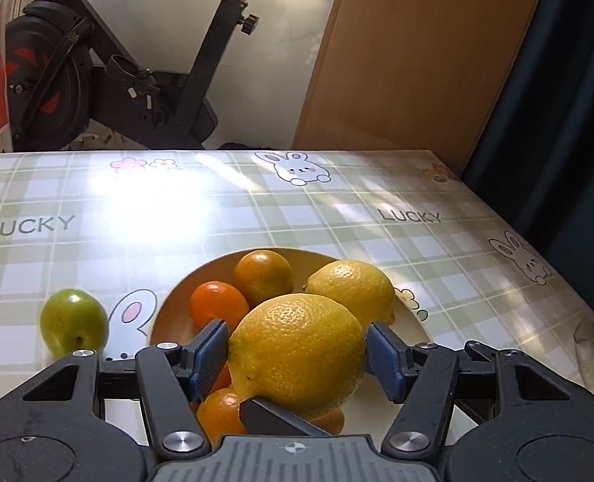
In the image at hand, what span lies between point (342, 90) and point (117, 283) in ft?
1.474

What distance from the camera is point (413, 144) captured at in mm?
602

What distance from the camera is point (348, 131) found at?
601 mm

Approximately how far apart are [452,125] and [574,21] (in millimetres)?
279

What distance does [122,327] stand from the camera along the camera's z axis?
0.226m

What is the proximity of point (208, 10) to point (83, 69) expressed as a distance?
17.05 inches

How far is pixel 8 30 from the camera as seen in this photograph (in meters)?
0.723

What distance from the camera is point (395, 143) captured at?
604 millimetres

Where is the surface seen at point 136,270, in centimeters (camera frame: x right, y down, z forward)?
(-11.7, 2.2, 26.5)

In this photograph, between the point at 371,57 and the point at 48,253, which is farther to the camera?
the point at 371,57

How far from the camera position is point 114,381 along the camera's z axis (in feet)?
0.287

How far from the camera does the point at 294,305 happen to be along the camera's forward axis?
0.142 m

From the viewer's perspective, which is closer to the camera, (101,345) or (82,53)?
(101,345)

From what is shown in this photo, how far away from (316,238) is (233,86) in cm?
101.4

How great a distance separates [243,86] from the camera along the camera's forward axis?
1.194 metres

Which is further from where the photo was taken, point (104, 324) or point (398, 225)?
point (398, 225)

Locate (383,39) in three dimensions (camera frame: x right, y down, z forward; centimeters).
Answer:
(12.7, -29.6, 50.3)

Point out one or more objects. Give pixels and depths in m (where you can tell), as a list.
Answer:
- exercise bike (124,45)
- wooden panel (433,19): 0.473 m
- cream plate (173,327): 0.222 m
- green checked cloth (47,225): 0.273 m
- large yellow lemon (299,353): 0.128 m
- green fruit (73,321): 0.182 m
